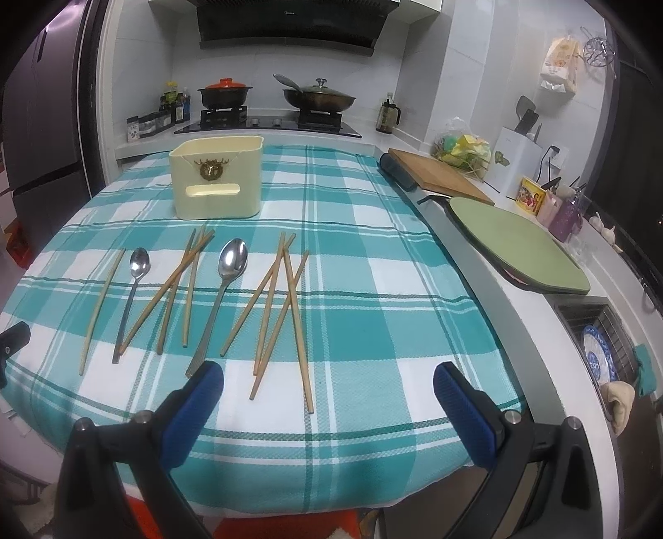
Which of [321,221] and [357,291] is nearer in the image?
[357,291]

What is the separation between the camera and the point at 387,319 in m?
0.300

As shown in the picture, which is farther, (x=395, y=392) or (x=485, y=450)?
(x=395, y=392)

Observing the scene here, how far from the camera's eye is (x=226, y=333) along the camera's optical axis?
0.831 feet

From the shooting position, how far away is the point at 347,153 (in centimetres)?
80.6

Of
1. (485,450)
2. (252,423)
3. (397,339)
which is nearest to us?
(485,450)

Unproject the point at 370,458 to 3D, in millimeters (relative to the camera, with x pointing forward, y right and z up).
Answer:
(180, 37, -147)

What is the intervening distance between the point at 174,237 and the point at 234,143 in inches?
8.79

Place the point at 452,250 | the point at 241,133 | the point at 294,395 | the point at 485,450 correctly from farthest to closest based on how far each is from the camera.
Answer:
the point at 241,133
the point at 452,250
the point at 294,395
the point at 485,450

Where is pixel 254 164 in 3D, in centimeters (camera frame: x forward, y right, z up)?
(36.5, -11.7, 19.7)

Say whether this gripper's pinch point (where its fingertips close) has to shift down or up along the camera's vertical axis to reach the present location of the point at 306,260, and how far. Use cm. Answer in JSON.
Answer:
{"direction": "up", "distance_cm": 7.4}

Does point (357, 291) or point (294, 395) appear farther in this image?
point (357, 291)

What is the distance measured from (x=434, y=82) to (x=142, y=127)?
120.4 centimetres

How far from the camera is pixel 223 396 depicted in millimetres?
202

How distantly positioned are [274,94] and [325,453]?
148.7 centimetres

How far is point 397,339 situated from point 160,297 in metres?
0.290

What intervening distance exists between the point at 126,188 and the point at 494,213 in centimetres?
91.3

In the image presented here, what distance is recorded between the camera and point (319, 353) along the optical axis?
0.254m

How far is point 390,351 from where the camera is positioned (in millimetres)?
267

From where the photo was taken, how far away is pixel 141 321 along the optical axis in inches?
9.25

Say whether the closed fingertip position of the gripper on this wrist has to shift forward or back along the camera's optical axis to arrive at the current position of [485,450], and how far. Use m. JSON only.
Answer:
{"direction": "back", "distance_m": 0.069}

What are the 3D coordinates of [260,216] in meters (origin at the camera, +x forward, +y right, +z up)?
(0.434, -0.120, 0.127)

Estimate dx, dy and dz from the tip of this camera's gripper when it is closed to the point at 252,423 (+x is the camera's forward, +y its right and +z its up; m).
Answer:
(0.058, -0.064, -0.079)

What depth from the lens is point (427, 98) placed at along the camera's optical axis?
782mm

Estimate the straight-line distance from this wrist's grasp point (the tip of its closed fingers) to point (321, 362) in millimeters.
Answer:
123

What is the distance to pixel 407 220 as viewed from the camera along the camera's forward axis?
0.501 metres

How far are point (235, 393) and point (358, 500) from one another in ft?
0.493
